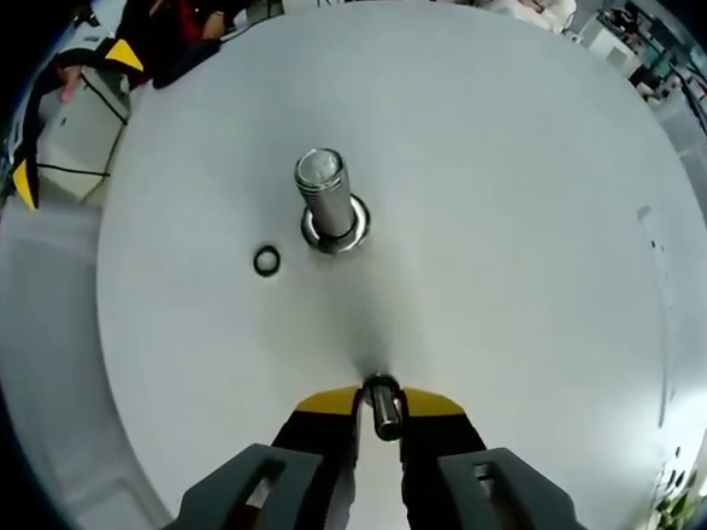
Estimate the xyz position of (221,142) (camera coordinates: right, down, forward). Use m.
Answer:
(-0.109, -0.101, 0.172)

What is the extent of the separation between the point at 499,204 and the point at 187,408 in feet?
0.840

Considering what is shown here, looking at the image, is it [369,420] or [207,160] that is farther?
[207,160]

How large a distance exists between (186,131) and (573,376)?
0.384 metres

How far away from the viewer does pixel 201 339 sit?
0.456ft

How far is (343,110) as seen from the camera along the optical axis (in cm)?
17.1

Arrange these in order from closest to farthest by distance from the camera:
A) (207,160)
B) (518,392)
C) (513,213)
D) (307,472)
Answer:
(307,472)
(518,392)
(513,213)
(207,160)

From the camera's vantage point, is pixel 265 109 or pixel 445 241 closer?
pixel 445 241

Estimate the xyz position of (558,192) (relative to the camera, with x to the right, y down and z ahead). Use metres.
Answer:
(0.160, -0.061, 0.149)

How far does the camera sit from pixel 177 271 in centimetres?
15.0

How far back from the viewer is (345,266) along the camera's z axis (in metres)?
0.144

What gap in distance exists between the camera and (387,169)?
0.156 metres

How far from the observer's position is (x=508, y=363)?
126mm

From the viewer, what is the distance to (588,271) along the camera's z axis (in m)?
0.134

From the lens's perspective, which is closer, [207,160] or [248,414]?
[248,414]

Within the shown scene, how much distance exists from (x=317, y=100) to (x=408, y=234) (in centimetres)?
13.4

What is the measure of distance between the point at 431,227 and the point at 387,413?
0.346 ft

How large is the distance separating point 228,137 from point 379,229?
0.482 ft

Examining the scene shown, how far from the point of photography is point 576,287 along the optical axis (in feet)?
0.434

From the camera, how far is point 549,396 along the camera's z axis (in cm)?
11.7

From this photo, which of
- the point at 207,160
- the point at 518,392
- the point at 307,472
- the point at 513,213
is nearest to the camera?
the point at 307,472

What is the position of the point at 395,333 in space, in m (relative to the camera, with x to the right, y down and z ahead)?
(0.023, 0.037, 0.134)

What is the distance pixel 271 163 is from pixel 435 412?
174mm
